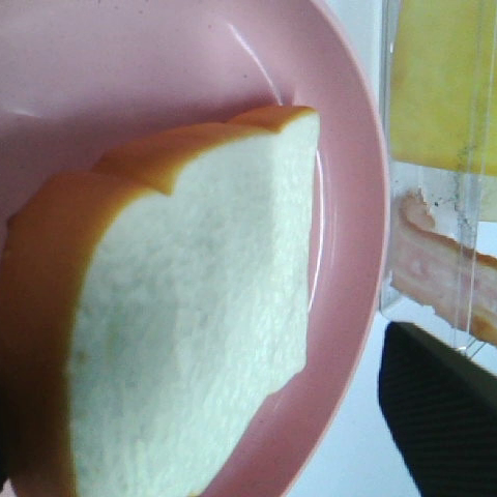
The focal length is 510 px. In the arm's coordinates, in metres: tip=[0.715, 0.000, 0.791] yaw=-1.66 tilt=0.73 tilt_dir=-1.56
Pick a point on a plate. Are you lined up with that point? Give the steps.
Plate: pixel (2, 93)
Going straight down, the gripper lands at: (90, 289)
Error right in the image: about -0.022 m
Error up in the image: about 0.058 m
Image right, in the arm's axes = (cos(yaw), sin(yaw)) = (cos(-1.66), sin(-1.66)) = (-0.089, -0.996)
Image up, in the arm's axes = (-sin(yaw), cos(yaw)) = (0.996, -0.089)
Move = error right * image right + error up * image up = -0.022 * (-0.089, -0.996) + 0.058 * (0.996, -0.089) = (0.060, 0.017) m
Target = tip + move = (0.715, 0.000) + (0.060, 0.017) = (0.775, 0.017) m
Distance to move = sqrt(0.060^2 + 0.017^2) = 0.062 m
Lined up (within 0.02 m)? 0.062 >= 0.02, so no
